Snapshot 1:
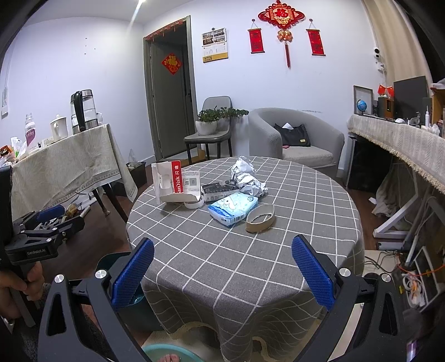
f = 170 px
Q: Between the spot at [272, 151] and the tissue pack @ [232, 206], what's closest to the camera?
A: tissue pack @ [232, 206]
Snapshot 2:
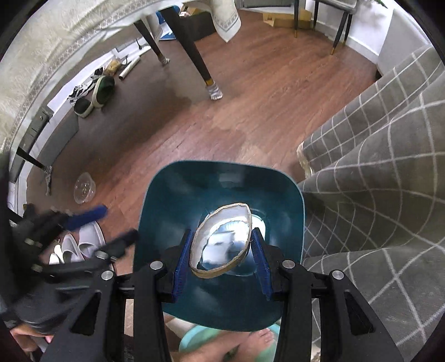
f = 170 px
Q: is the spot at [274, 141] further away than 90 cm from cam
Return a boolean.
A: False
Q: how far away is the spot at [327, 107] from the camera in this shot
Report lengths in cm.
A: 56.3
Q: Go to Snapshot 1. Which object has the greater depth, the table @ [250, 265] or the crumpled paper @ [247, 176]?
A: crumpled paper
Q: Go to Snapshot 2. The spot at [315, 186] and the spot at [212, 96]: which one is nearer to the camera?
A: spot at [315, 186]
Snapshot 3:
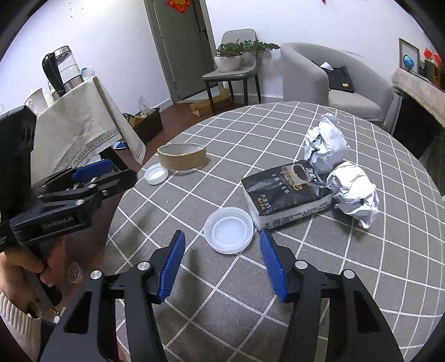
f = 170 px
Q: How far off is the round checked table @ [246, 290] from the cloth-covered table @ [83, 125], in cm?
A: 68.0
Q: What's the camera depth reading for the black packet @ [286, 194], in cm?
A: 13.0
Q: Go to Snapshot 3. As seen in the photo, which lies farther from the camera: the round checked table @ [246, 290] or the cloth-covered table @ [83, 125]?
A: cloth-covered table
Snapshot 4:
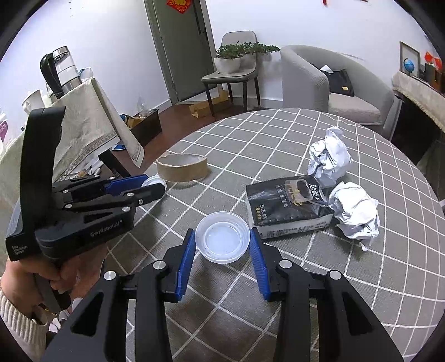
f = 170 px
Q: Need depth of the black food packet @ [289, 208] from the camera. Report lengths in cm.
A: 13.0
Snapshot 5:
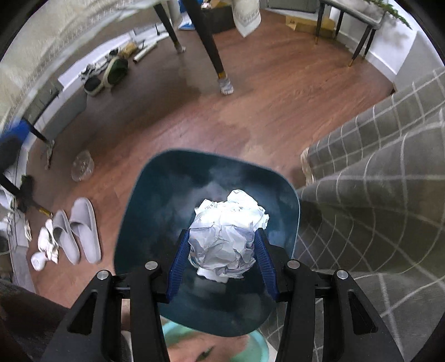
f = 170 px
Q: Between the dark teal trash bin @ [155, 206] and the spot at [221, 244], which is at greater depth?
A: dark teal trash bin @ [155, 206]
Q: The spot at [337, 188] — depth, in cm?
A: 15.1
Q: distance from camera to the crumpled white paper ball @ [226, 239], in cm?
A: 11.5
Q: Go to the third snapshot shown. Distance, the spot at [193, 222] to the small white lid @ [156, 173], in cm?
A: 9.6
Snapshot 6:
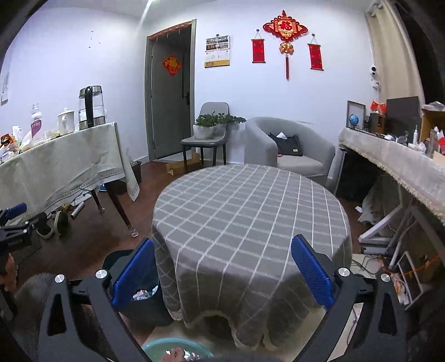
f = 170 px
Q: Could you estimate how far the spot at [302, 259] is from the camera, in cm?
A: 9.4
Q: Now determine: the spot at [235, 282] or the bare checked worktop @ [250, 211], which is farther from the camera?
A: bare checked worktop @ [250, 211]
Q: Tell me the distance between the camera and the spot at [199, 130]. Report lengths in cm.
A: 163.2
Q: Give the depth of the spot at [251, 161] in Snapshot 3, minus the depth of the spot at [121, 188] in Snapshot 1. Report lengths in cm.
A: -130.0
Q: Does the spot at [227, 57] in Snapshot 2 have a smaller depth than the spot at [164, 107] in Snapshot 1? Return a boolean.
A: True
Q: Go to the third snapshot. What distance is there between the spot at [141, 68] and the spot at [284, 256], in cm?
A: 231.8
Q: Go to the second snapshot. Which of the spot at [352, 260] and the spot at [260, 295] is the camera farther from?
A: spot at [260, 295]
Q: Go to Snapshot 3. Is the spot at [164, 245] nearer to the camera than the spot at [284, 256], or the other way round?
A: spot at [284, 256]
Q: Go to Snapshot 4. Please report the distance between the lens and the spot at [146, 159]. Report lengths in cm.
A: 125.4
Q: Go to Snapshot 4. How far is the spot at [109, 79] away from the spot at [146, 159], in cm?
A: 111.5
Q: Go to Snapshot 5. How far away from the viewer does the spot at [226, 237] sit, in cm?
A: 11.6
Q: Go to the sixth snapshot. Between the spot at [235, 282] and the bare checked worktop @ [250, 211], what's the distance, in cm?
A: 17.2
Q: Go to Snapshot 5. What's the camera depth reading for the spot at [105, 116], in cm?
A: 67.1
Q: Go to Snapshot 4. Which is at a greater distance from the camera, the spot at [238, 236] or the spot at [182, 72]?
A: spot at [182, 72]
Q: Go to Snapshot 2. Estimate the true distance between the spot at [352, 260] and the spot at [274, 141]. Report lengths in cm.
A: 50.2
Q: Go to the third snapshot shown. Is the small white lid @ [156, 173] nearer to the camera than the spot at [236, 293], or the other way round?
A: spot at [236, 293]
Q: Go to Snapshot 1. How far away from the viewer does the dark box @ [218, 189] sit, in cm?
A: 33.4
